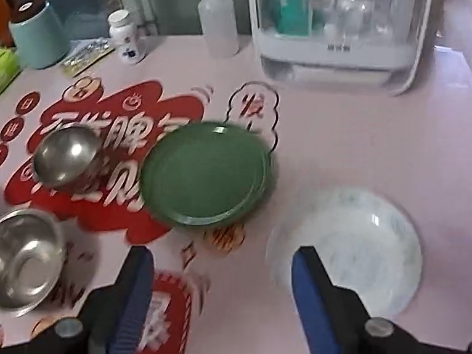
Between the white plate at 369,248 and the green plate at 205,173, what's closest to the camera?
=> The white plate.
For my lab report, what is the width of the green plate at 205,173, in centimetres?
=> Roughly 17.8 cm.
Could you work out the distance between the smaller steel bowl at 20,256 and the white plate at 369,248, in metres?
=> Roughly 0.459 m.
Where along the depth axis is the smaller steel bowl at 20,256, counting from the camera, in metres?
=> Roughly 0.461 m.
